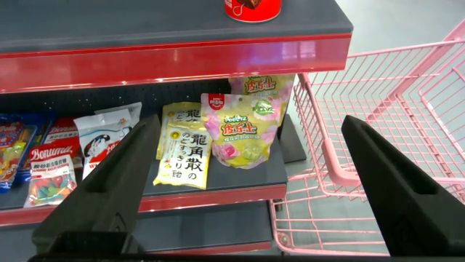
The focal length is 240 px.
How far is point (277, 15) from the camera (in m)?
0.275
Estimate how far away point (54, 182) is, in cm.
56.9
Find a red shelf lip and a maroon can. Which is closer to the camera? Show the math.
Red shelf lip: at (23, 215), depth ≈ 56.4 cm
Maroon can: at (251, 11), depth ≈ 25.4 cm
Depths: 25.4 < 56.4
Answer: maroon can
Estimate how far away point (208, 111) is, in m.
0.522
